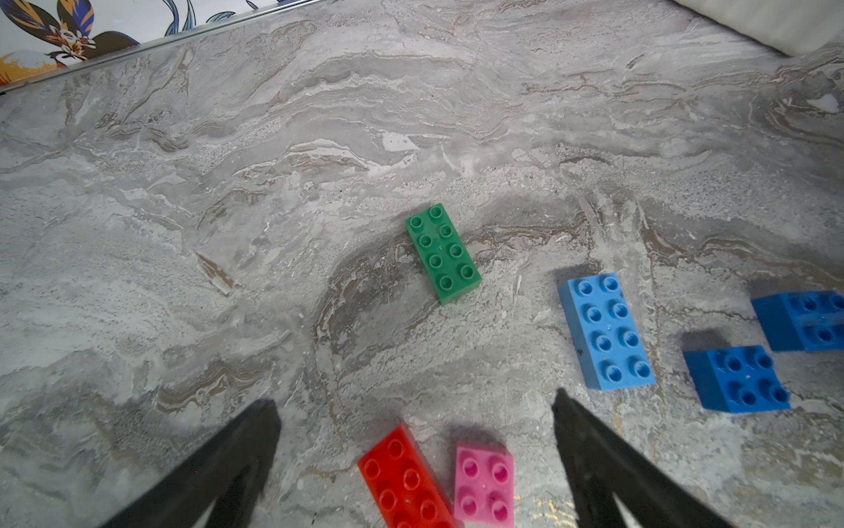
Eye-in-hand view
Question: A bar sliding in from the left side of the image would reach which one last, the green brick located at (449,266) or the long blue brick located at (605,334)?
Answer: the long blue brick

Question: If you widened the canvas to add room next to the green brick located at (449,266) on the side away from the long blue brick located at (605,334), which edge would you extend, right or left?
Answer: left

